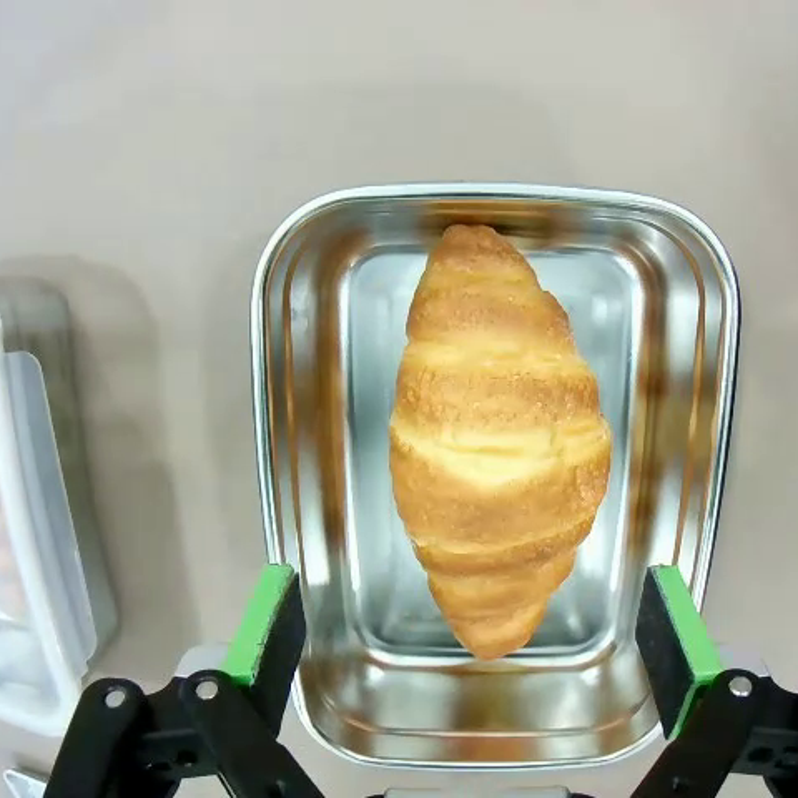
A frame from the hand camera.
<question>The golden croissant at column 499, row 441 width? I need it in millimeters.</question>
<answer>about 64 millimetres</answer>
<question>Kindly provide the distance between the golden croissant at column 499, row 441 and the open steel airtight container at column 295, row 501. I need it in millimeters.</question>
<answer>about 63 millimetres</answer>
